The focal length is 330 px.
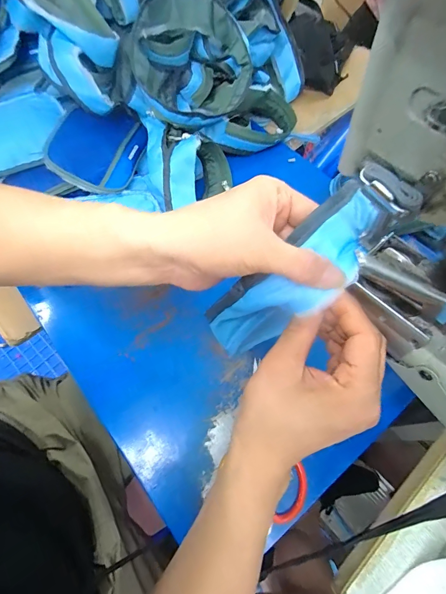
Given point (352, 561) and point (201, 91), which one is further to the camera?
point (201, 91)

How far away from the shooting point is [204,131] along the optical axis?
23.88 inches

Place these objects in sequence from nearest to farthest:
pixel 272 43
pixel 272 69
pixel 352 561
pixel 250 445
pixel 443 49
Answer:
pixel 443 49, pixel 250 445, pixel 352 561, pixel 272 43, pixel 272 69

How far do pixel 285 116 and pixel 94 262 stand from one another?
24.29 inches

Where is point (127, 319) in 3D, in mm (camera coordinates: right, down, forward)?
(-146, 36, 507)

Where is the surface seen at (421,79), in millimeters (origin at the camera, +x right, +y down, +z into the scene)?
(74, -82, 125)

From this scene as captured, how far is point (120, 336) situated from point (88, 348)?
5.1cm

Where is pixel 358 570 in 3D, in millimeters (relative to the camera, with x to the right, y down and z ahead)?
(129, 259, 305)

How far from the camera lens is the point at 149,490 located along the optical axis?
0.42 metres

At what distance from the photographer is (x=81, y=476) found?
0.41m

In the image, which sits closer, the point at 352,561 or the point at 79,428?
the point at 352,561

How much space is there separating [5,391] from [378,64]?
591 millimetres

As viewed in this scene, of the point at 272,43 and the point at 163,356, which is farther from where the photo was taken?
the point at 272,43

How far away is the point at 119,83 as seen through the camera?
1.904ft

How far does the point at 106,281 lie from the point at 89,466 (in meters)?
0.30

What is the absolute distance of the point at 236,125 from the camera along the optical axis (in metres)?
0.61

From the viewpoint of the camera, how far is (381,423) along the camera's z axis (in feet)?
1.39

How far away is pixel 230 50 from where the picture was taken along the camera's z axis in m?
0.58

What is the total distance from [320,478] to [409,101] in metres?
0.42

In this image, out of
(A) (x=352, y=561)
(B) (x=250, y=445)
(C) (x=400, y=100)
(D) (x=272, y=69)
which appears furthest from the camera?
(D) (x=272, y=69)

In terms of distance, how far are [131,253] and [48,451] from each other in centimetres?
35.3

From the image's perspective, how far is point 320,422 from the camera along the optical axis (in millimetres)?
205

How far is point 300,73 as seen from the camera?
2.430ft
